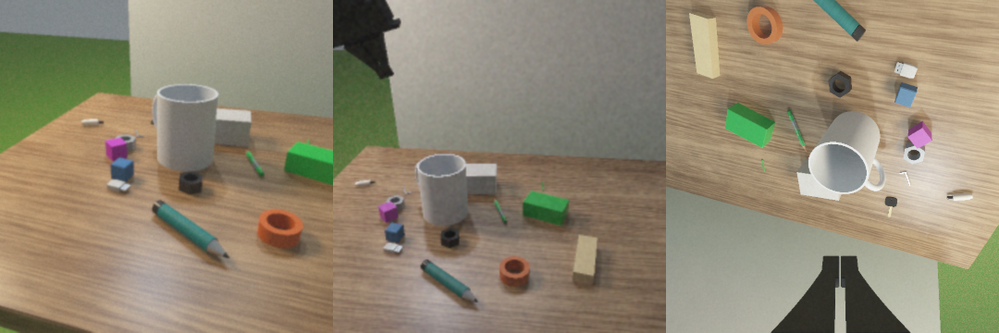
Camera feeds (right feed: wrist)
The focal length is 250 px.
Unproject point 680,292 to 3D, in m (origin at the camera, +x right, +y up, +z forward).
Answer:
(-0.430, -0.356, 0.719)

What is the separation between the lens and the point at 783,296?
719 mm

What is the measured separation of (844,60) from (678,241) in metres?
0.827

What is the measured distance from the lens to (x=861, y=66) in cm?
37.0

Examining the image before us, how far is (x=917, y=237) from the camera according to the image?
534mm

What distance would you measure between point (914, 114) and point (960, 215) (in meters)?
0.225

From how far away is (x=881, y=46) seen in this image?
1.138 feet

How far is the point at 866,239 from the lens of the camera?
0.588m

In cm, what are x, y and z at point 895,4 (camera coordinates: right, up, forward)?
(8.2, 20.8, 31.4)

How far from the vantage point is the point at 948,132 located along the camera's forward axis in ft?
1.263

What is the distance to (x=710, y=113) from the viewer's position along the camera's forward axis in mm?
511

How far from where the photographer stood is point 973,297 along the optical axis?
60.74 inches

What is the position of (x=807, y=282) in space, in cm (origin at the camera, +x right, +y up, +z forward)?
(-7.4, -35.1, 75.5)

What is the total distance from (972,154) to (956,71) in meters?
0.136

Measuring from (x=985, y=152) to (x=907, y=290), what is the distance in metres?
0.538

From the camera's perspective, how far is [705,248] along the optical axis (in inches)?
32.77
